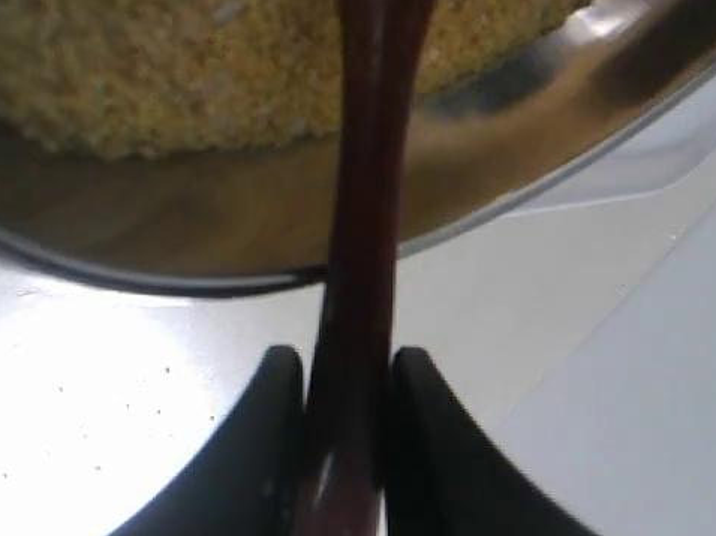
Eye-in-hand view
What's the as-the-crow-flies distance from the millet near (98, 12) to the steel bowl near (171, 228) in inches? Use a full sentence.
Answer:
The steel bowl near (171, 228) lies at a distance from the millet near (98, 12) of about 1.0 inches.
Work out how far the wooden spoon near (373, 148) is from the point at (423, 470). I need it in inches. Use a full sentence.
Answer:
The actual distance between the wooden spoon near (373, 148) and the point at (423, 470) is close to 1.5 inches.
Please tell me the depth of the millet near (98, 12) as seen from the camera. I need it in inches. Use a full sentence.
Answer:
The distance from the camera to the millet near (98, 12) is 2.8 inches.
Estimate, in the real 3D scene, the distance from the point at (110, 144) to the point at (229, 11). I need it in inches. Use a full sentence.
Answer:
The estimated distance from the point at (229, 11) to the point at (110, 144) is 0.8 inches.
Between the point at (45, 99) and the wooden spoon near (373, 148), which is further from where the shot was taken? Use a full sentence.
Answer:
Of the two, the wooden spoon near (373, 148) and the point at (45, 99), the farther is the wooden spoon near (373, 148).
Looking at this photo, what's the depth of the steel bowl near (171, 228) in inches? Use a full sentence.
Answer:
Seen from the camera, the steel bowl near (171, 228) lies at a depth of 3.4 inches.
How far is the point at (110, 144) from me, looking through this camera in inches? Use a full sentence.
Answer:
Along the camera's viewing axis, the point at (110, 144) is 3.2 inches out.
